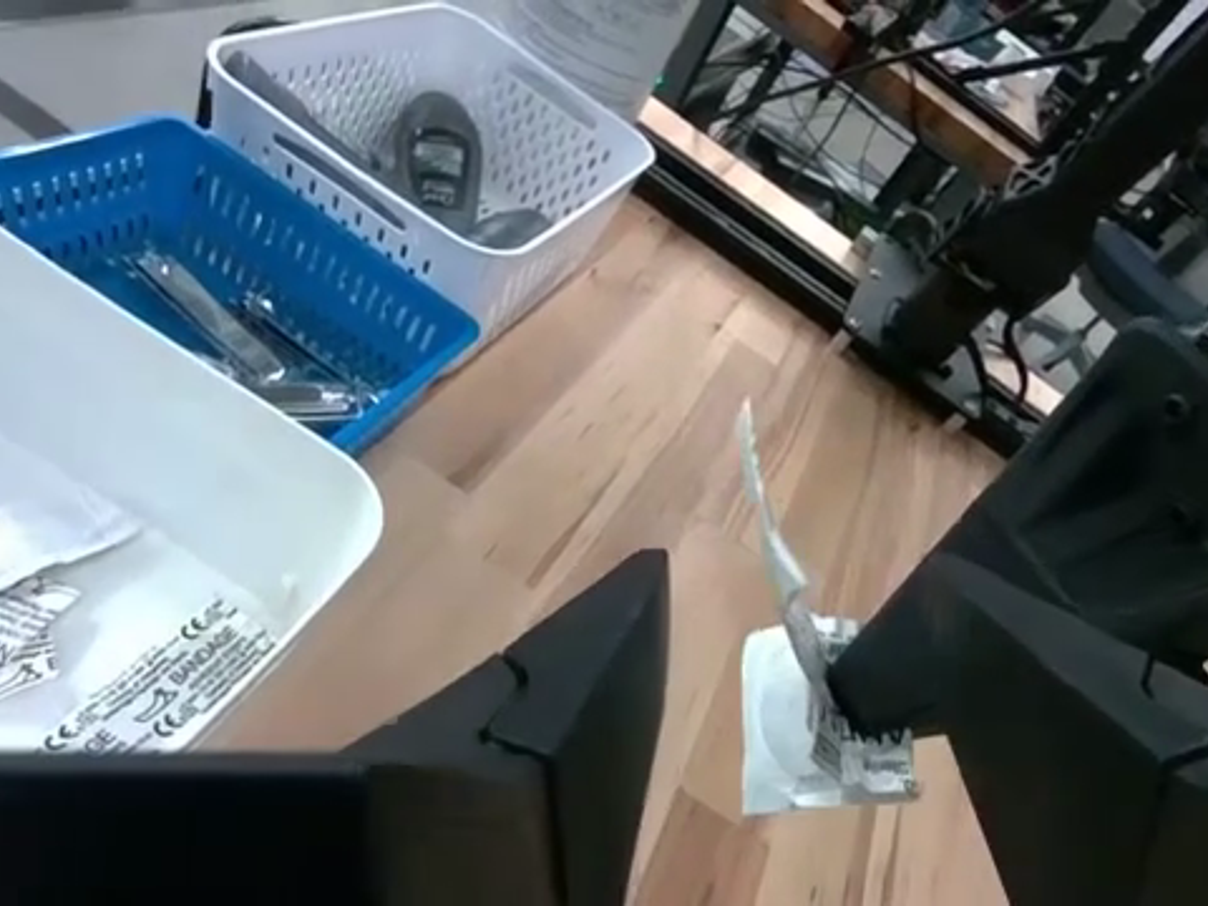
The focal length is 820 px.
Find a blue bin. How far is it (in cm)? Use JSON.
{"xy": [124, 190], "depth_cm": 31.5}
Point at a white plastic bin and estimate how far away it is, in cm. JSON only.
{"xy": [353, 61], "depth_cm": 40.3}
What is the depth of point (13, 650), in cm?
22.6
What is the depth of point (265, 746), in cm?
24.7
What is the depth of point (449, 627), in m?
0.31
